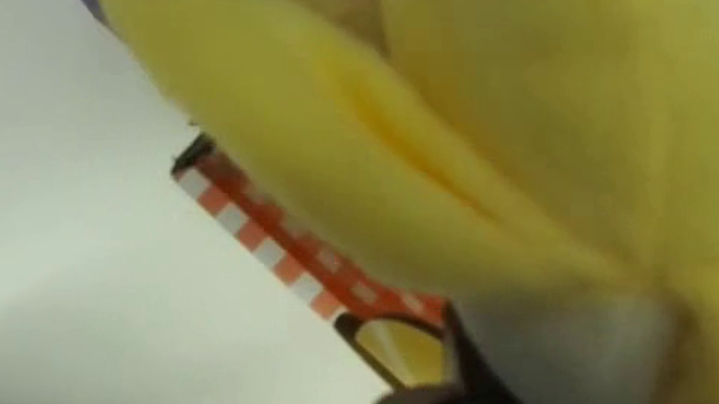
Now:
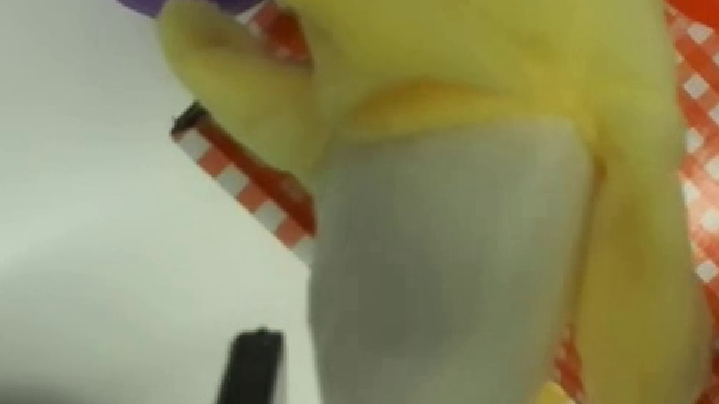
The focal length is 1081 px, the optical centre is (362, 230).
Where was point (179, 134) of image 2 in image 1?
[178, 173]
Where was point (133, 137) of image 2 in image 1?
[129, 173]
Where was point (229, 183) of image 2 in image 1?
[228, 221]
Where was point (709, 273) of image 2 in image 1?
hidden
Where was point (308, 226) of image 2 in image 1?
[307, 263]
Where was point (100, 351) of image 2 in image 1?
[101, 383]
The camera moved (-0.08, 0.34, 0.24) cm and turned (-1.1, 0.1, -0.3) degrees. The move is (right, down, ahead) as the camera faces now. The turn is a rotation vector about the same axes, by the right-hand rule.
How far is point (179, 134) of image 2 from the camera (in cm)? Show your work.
Match in image 1: (178, 173)
Lens distortion: small
With the camera's turn undone = (178, 173) rotated by (1.1, -0.1, 0.3) degrees = (176, 151)
Shift in y = 151 - 134 = 17 px
Pixels from centre = 151 - 230 = -79 px
Depth = (focal length * move down - pixels from centre * move ahead) / shift = (1081 * 0.34 - (-79) * 0.24) / 17 = (367.54 - (-18.96)) / 17 = 386.5 / 17 = 22.7 cm
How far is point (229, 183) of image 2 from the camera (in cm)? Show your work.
Match in image 1: (228, 221)
Lens distortion: small
With the camera's turn undone = (228, 221) rotated by (1.1, -0.1, 0.3) degrees = (226, 200)
Shift in y = 200 - 183 = 17 px
Pixels from centre = 200 - 230 = -30 px
Depth = (focal length * move down - pixels from centre * move ahead) / shift = (1081 * 0.34 - (-30) * 0.24) / 17 = (367.54 - (-7.2)) / 17 = 374.74 / 17 = 22.0 cm
